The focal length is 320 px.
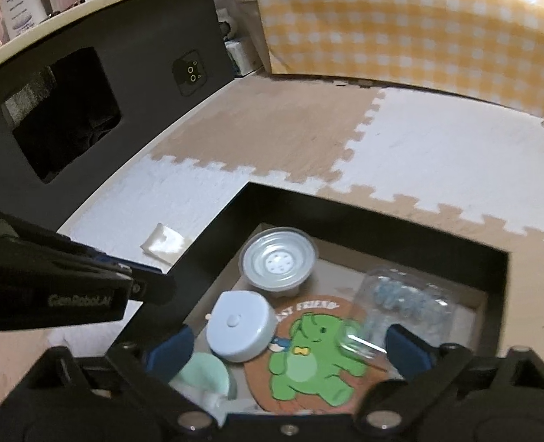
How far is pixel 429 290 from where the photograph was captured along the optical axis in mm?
205

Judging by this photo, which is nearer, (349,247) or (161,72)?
(349,247)

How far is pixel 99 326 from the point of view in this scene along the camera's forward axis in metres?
0.26

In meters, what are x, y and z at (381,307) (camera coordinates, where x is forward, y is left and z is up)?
(0.200, -0.072, -0.057)

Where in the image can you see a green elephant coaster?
(310, 363)

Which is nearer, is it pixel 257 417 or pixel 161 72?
pixel 257 417

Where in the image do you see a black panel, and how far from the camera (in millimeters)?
(82,91), 414 millimeters

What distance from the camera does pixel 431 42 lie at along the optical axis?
0.40 meters

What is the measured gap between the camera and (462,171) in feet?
1.04

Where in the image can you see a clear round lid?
(279, 259)

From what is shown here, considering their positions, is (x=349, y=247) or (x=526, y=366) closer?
(x=526, y=366)

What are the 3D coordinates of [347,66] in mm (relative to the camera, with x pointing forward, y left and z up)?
(515, -128, 276)

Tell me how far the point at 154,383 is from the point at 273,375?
5.77 inches

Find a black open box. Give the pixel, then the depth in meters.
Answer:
[371, 216], 0.208 meters

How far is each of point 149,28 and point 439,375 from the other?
56.6cm

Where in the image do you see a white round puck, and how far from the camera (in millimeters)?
(241, 330), 207 millimeters

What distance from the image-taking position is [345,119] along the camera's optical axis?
1.438ft

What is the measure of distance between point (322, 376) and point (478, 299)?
12.4 centimetres

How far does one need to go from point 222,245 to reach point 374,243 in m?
0.11

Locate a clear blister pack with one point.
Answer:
(406, 298)

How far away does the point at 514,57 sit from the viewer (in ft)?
1.09

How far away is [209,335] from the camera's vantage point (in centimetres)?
21.5

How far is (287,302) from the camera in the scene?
0.23 m
